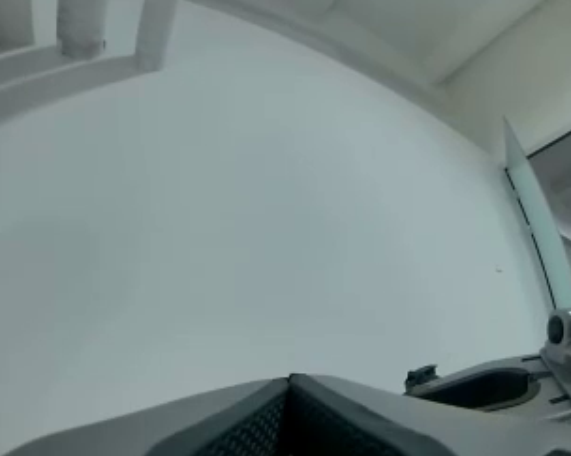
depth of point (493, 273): 120.3 cm
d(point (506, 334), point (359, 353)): 96.3 cm
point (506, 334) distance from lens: 109.8 cm
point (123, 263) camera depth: 52.1 cm
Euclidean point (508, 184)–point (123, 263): 237.0 cm
